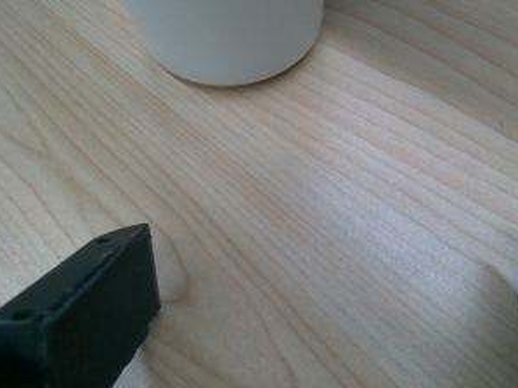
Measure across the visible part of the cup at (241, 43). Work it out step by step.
Physical span ~ 5.5 cm
Opposite edges: (146, 43), (312, 43)
Span in pixels = 312 - 146 = 166 px
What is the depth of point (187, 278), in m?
0.100
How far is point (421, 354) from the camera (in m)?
0.091
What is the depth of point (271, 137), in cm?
12.1
